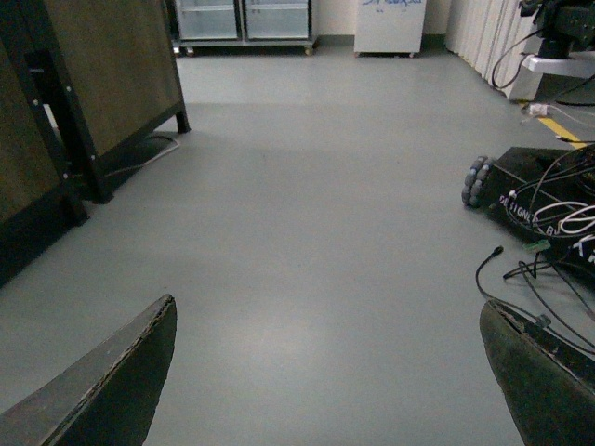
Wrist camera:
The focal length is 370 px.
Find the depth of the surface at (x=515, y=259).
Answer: 88.2 cm.
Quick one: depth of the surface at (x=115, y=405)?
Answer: 7.1 cm.
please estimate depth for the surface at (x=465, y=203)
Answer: 106.4 cm.
